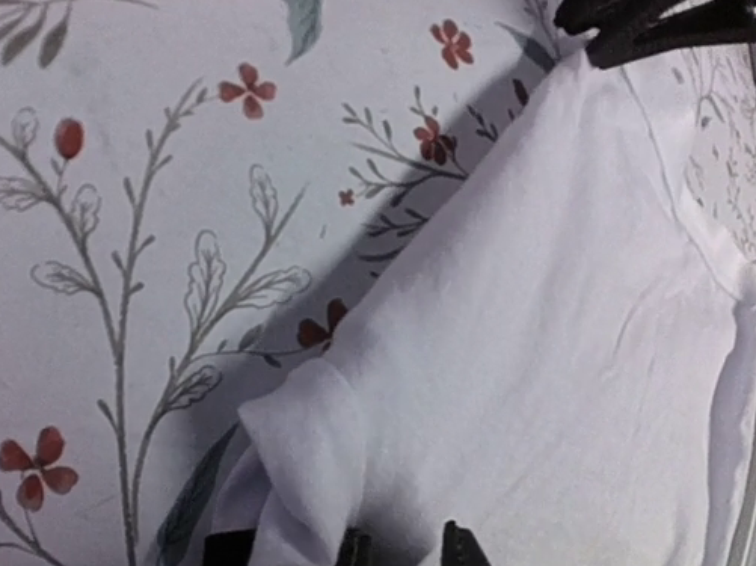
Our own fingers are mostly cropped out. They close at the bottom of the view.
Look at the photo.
- TCP correction for the white cloth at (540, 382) (millimetres; positive means right and up): [36, 8]
- the white cloth distance along gripper axis (millimetres): 46
